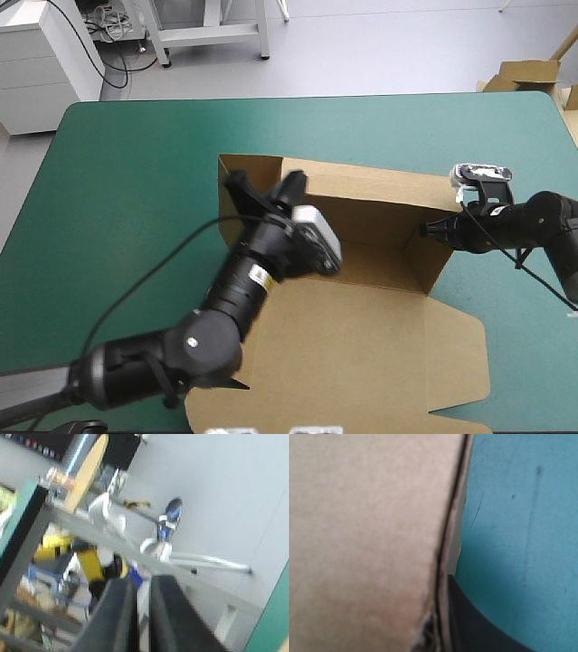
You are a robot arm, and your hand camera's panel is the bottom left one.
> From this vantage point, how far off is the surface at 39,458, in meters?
Approx. 4.970 meters.
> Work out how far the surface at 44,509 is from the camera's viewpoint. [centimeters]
Approx. 173.1 centimeters.
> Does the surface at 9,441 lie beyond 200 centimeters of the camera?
Yep.
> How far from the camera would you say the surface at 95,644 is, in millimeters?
Approx. 89 millimeters.
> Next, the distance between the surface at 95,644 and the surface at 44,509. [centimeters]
Approx. 167.9 centimeters.
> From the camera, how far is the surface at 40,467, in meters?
Approx. 4.995 meters.
